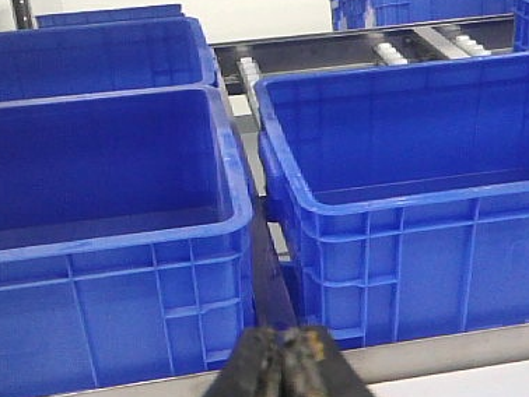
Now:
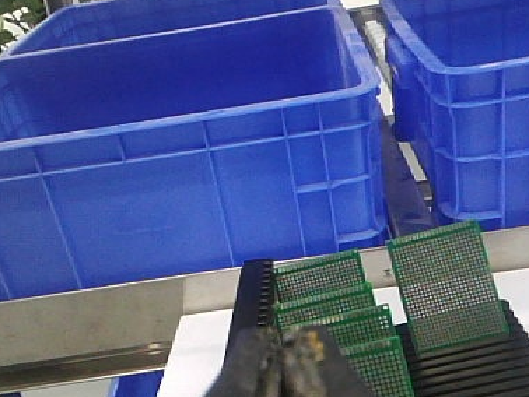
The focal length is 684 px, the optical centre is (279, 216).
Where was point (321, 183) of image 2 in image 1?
[190, 308]
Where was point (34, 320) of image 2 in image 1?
out of view
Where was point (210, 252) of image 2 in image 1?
[72, 372]
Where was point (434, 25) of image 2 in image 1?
[307, 110]
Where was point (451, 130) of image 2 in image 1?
[318, 258]
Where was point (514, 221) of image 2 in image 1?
[374, 338]
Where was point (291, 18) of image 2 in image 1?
[164, 96]
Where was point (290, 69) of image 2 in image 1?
[162, 144]
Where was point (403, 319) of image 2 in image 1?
out of view
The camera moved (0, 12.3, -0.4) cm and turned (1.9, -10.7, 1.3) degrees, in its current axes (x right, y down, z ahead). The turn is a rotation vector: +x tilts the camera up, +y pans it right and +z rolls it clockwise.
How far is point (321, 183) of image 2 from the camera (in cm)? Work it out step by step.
Match in image 1: (190, 308)
Lens distortion: small
With the camera's turn undone = (190, 308) rotated by (-1.9, 10.7, -1.3) degrees = (321, 331)
Disparity in y = 331 − 183 = 148 px
Pixels from centre = 331 − 216 = 115 px
Depth = (focal length × move down − pixels from centre × move ahead) / disparity = (684 × 12.3 − 115 × (-0.4)) / 148 = (8413.2 − (-46)) / 148 = 8459.2 / 148 = 57.2 cm
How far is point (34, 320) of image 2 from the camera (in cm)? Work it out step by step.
Match in image 1: out of view, so can't triangulate
Depth ≈ 61.9 cm
